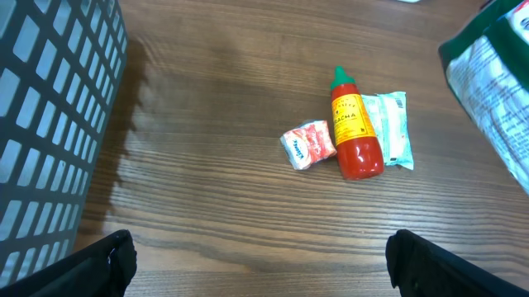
Operator: xyz of the bottle relative to the camera, in centimeters, axes x right, y down, z forward.
Robot: (12.9, 1.4, 35.9)
Operator: What is the 3D position of the package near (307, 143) relative to the camera, given as x, y, z in centimeters with axes x right, y down, z forward?
Robot: (6.0, -0.7, 37.6)
